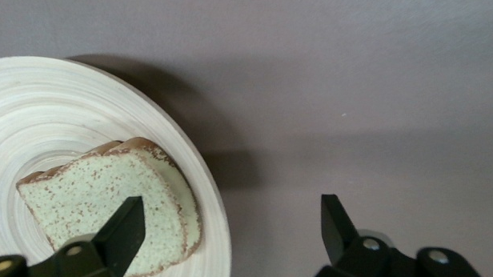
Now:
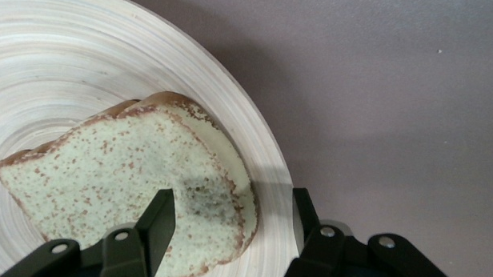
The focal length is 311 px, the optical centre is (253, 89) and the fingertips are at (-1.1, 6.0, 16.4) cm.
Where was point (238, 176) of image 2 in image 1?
[185, 201]
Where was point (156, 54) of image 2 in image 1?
[132, 112]
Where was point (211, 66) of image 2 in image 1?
[167, 124]
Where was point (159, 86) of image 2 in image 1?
[135, 133]
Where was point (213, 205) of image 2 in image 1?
[167, 221]
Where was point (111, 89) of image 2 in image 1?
[102, 132]
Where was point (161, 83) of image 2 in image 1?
[136, 131]
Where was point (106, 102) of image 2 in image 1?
[99, 141]
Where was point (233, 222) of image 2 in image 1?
[179, 234]
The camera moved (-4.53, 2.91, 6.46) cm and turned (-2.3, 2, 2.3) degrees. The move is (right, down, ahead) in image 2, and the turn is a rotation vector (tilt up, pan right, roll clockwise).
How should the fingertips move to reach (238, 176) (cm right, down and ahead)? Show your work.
In image 1: (185, 201)
Lens distortion: small
Without the rotation = (185, 201) rotated by (2.3, -2, -2.3) degrees = (179, 191)
Shift in x = 179 - 238 = -59 px
Pixels from centre = 179 - 253 = -74 px
Depth = (focal length * move right - pixels from centre * move ahead) / shift = (311 * (-4.53) - (-74) * 6.46) / (-59) = (-1408.83 - (-478.04)) / (-59) = -930.79 / (-59) = 15.8 cm
Right of the camera = (x - centre x) * depth / focal length = (238 - 253) * 15.8 / 311 = -0.8 cm
Down from the camera = (y - centre y) * depth / focal length = (176 - 89) * 15.8 / 311 = 4.4 cm
From the fingertips = (right, down, depth) - fingertips = (-0.8, 4.4, 15.8) - (-1.1, 6.0, 16.4) = (0.3, -1.6, -0.6) cm
Would closing now pinch that exact spot? maybe
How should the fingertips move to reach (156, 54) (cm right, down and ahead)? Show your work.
In image 1: (132, 112)
Lens distortion: small
Without the rotation = (132, 112) rotated by (2.3, -2, -2.3) degrees = (120, 105)
Shift in y = 105 - 54 = 51 px
Pixels from centre = 105 - 89 = 16 px
Depth = (focal length * move down - pixels from centre * move ahead) / shift = (311 * 2.91 - 16 * 6.46) / 51 = (905.01 - 103.36) / 51 = 801.65 / 51 = 15.7 cm
Right of the camera = (x - centre x) * depth / focal length = (156 - 253) * 15.7 / 311 = -4.9 cm
Down from the camera = (y - centre y) * depth / focal length = (54 - 89) * 15.7 / 311 = -1.8 cm
From the fingertips = (right, down, depth) - fingertips = (-4.9, -1.8, 15.7) - (-1.1, 6.0, 16.4) = (-3.8, -7.8, -0.7) cm
Would closing now pinch that exact spot? no
